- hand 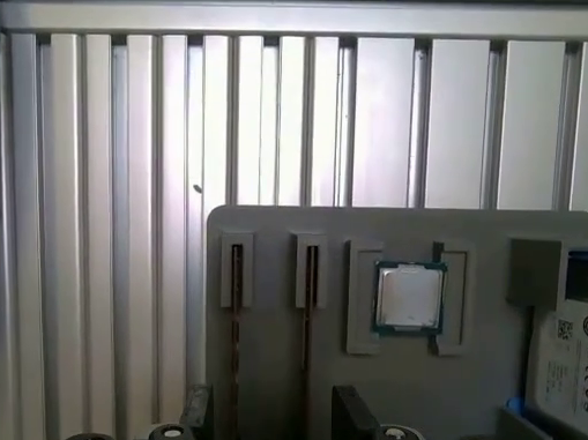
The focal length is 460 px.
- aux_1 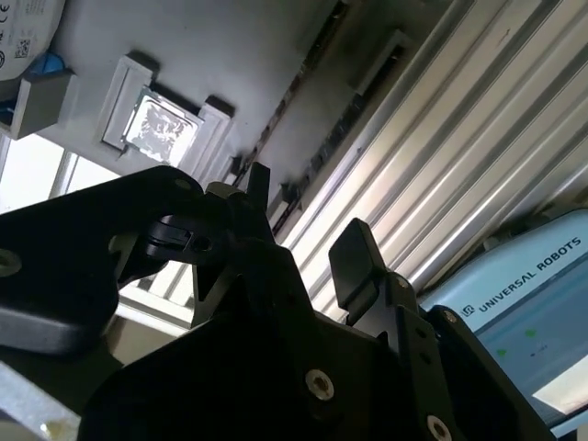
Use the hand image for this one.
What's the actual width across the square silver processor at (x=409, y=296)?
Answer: roughly 0.035 metres
